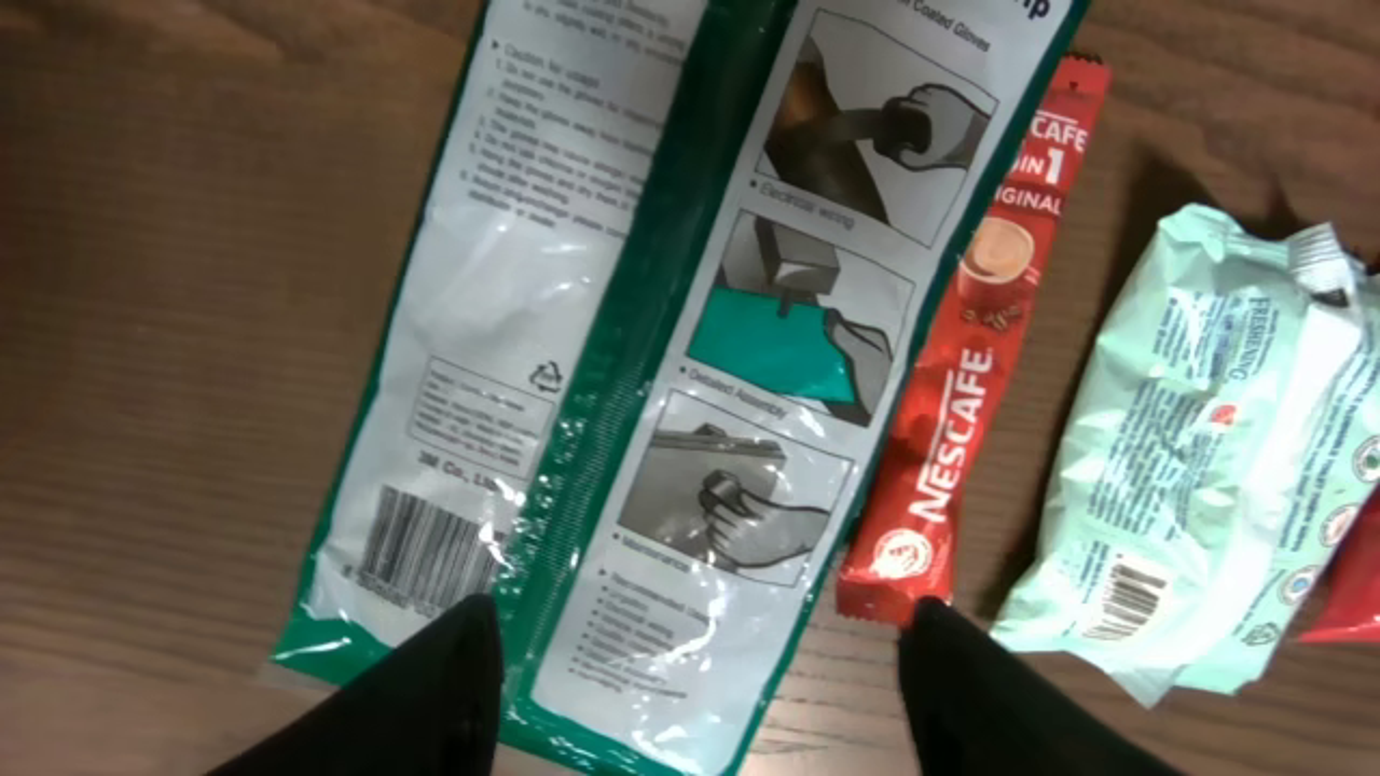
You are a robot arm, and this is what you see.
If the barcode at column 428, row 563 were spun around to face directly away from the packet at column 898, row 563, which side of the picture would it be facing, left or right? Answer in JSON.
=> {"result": "left"}
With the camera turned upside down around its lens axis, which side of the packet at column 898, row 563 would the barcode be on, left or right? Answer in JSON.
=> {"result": "right"}
